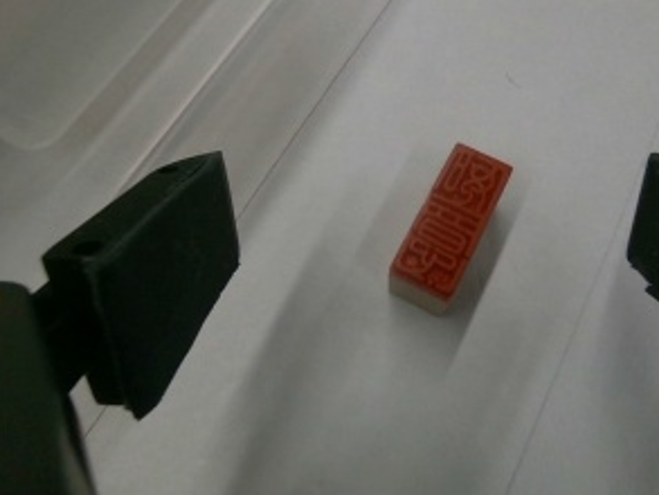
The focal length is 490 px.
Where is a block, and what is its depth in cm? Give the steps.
Location: (435, 253)
Endpoints: (420, 214), (478, 243)
Size in the image = sqrt((478 - 420)**2 + (243 - 214)**2) = 65 px
Real size ~ 1.4 cm
Distance = focal length * real size / size in the image = 490 * 1.4 / 65 = 10.6 cm
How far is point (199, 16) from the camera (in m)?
0.155
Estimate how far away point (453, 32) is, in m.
0.153
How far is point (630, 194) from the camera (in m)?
0.133
